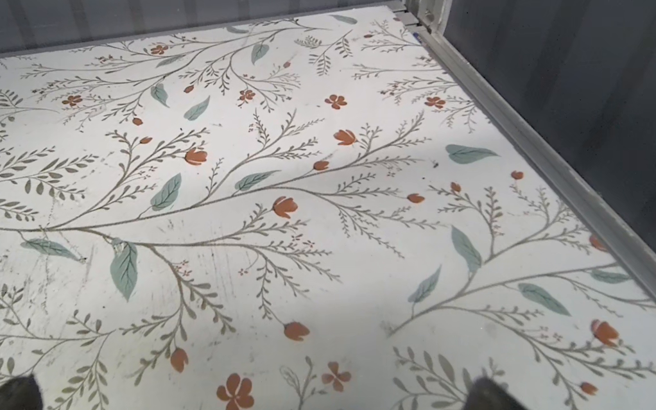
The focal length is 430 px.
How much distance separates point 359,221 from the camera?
0.263m

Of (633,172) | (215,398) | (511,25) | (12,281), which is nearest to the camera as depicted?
(215,398)

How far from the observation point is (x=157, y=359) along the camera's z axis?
0.200 metres

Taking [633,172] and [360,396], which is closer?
[360,396]

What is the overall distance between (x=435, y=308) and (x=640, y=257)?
0.394 ft

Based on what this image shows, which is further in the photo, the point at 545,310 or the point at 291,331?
the point at 545,310

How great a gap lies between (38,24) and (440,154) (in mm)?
381

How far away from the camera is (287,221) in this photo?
0.849 feet

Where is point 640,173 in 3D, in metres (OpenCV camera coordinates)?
(0.193, -0.021, 0.311)

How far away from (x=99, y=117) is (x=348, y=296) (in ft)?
0.734

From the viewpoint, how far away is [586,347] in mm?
230

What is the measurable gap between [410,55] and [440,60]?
0.97 inches

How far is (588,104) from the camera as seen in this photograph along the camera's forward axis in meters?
0.333

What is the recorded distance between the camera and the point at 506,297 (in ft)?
0.795

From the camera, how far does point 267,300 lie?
0.740ft

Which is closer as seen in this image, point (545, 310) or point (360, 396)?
point (360, 396)

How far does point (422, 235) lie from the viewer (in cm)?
26.1

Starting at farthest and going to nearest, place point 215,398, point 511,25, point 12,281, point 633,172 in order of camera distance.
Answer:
1. point 511,25
2. point 633,172
3. point 12,281
4. point 215,398

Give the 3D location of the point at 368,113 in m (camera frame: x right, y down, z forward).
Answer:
(0.027, -0.065, 0.328)

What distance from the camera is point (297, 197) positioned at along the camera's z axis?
27.0cm

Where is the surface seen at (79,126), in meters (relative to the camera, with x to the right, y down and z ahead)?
(-0.189, -0.055, 0.296)

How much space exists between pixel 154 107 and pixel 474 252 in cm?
24.1

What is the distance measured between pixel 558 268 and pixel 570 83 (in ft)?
0.506
